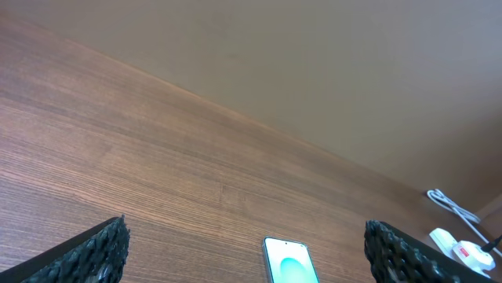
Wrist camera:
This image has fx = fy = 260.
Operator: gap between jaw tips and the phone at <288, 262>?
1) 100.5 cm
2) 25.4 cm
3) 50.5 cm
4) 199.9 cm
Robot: 2)
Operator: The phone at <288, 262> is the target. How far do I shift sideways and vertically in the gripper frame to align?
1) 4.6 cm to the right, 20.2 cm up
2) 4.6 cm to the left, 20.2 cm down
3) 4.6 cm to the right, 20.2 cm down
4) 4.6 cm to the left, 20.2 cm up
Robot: 3)
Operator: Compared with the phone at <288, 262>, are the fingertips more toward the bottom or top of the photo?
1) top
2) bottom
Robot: 1)
